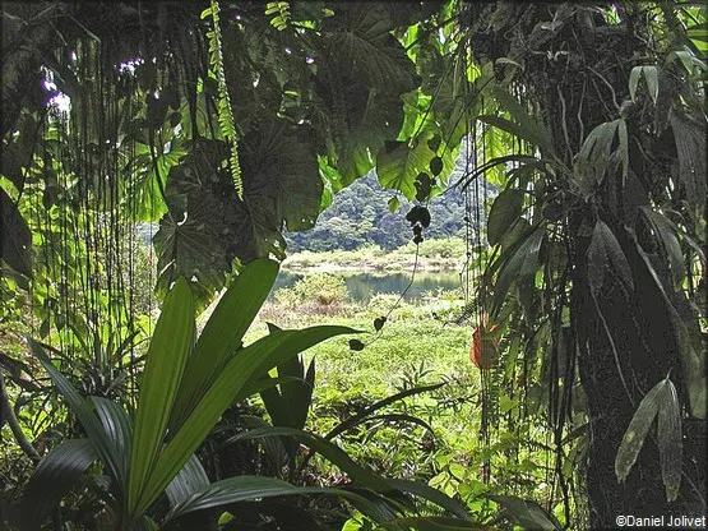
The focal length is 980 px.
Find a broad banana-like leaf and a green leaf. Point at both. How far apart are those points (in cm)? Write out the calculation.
Broad banana-like leaf: at (359, 470), depth ≈ 264.0 cm
Green leaf: at (158, 393), depth ≈ 244.2 cm
Offset across the image ≈ 55.4 cm
Depth offset = 264.0 − 244.2 = 19.8 cm
Distance = √(offset across the image² + depth offset²) = √(55.4² + 19.8²) = 58.8 cm
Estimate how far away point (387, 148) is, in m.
3.374
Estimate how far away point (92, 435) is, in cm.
247.2
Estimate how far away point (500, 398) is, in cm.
302.8
